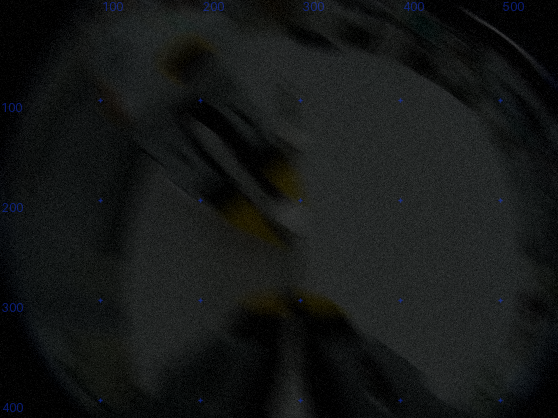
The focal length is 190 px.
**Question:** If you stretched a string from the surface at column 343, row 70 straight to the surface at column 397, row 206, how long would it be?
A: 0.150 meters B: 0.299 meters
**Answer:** B

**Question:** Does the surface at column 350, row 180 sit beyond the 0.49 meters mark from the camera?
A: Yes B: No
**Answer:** B

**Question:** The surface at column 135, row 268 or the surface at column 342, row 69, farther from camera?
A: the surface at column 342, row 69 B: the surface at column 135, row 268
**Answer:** A

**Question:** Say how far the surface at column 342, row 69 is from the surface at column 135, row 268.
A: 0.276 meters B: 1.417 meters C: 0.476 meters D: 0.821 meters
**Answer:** C

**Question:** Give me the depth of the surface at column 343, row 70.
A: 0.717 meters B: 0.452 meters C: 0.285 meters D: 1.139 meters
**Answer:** C

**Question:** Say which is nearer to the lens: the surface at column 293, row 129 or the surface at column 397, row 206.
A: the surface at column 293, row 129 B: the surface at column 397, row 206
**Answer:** A

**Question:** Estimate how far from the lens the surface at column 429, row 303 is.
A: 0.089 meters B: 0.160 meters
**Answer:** B

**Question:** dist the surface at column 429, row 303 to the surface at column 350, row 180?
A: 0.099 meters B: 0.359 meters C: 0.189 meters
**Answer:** C

